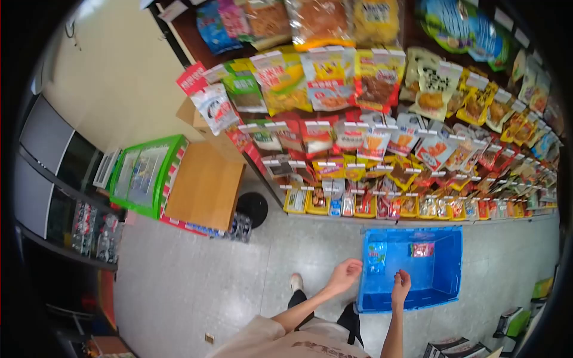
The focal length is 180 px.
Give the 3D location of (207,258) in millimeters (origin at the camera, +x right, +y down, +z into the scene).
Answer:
(-858, 711, 1574)

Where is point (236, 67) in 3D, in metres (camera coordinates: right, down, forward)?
(-0.183, -0.385, 0.475)

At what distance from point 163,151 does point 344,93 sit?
1.477 metres

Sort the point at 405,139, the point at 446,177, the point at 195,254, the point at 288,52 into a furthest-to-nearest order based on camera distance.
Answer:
the point at 195,254 → the point at 446,177 → the point at 405,139 → the point at 288,52

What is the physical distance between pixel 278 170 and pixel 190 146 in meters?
0.765

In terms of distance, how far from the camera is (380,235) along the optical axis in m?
0.958

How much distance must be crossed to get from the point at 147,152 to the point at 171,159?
1.968 ft

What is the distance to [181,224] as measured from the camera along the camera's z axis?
1234 mm

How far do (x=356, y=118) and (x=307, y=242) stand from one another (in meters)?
1.148

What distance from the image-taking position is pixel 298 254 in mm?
1462

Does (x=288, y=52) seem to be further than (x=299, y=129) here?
No

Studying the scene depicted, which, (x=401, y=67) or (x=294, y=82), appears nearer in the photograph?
(x=401, y=67)

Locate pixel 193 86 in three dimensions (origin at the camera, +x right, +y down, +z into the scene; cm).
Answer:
(-31.5, -31.9, 44.8)

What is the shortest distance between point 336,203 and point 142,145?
6.103 feet

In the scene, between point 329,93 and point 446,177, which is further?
point 446,177

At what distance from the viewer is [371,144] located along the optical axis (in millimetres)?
717

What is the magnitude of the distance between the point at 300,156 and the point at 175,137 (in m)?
0.994

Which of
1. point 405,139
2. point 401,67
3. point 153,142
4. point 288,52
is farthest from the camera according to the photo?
point 153,142

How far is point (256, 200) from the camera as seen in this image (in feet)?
5.281

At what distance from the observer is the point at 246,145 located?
774 millimetres

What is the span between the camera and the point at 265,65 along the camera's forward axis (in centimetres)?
40.1

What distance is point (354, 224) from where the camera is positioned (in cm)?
142.5

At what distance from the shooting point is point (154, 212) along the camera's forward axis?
3.195 feet
